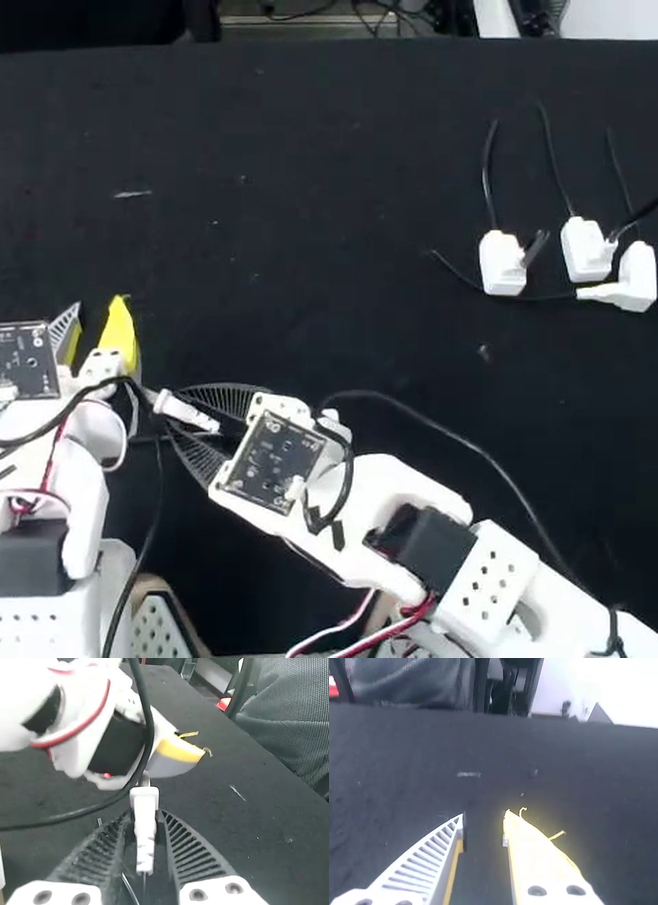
Farther one, the plug @ [144, 838] or the spot at pixel [206, 884]? Tell me briefly. -> The plug @ [144, 838], I'd say.
How far off is the spot at pixel [124, 755] from whoever took this picture? I need it in m. Answer in a sentence. -> That's 0.137 m.
distance from camera to the spot at pixel [319, 673]? I need it in m. Answer in a sentence. -> Its depth is about 0.521 m.
